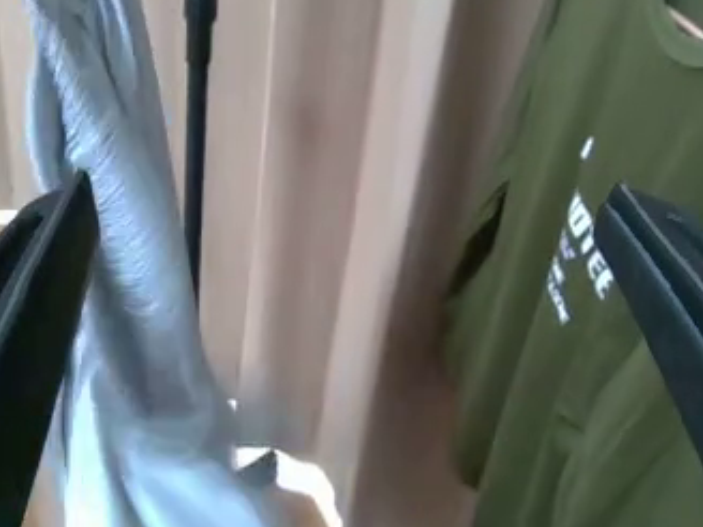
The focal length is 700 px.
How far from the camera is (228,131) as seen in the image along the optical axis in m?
0.912

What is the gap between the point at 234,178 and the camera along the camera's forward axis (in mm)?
956

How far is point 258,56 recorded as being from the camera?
85.1 centimetres

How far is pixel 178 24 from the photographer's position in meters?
0.823

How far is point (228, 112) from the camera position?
896 millimetres
